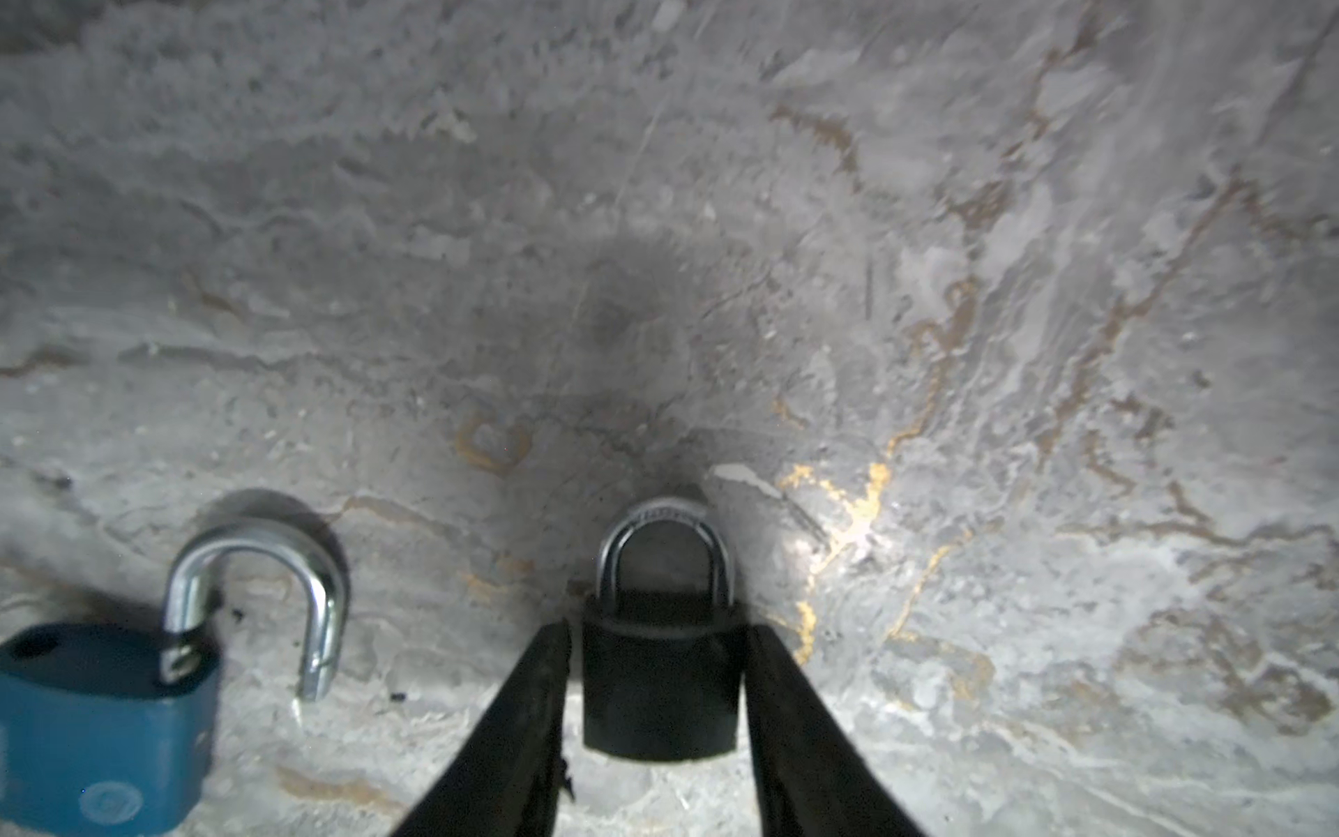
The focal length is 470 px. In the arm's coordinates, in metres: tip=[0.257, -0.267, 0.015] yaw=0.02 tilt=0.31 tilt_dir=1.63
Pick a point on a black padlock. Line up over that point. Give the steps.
Black padlock: pixel (661, 681)
Spot straight below the gripper: (654, 662)
Gap right in the image ≈ 0.001 m
Gap up in the image ≈ 0.002 m
Image right, in the arm's axes = (cos(yaw), sin(yaw)) = (cos(0.02), sin(0.02)) = (1.000, 0.020)
Image up, in the arm's axes = (-sin(yaw), cos(yaw)) = (-0.020, 1.000)
Move = gap right × image right + gap up × image up = 0.001 × (1.000, 0.020) + 0.002 × (-0.020, 1.000) = (0.001, 0.002) m
Target = tip + move = (0.257, -0.267) + (0.001, 0.002) = (0.258, -0.265) m
Length of the move = √(0.001² + 0.002²) = 0.002 m
Lined up to begin with (within 0.02 m)? 0.002 < 0.02, so yes
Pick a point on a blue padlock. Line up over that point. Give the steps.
Blue padlock: pixel (102, 724)
Spot straight below the gripper: (654, 662)
Gap right in the image ≈ -0.108 m
Gap up in the image ≈ -0.010 m
Image right, in the arm's axes = (cos(yaw), sin(yaw)) = (cos(0.02), sin(0.02)) = (1.000, 0.020)
Image up, in the arm's axes = (-sin(yaw), cos(yaw)) = (-0.020, 1.000)
Move = gap right × image right + gap up × image up = -0.108 × (1.000, 0.020) + (-0.010) × (-0.020, 1.000) = (-0.108, -0.012) m
Target = tip + move = (0.257, -0.267) + (-0.108, -0.012) = (0.149, -0.279) m
Length of the move = √((-0.108)² + (-0.012)²) = 0.109 m
Lined up to begin with (within 0.02 m)? 0.109 ≥ 0.02, so no
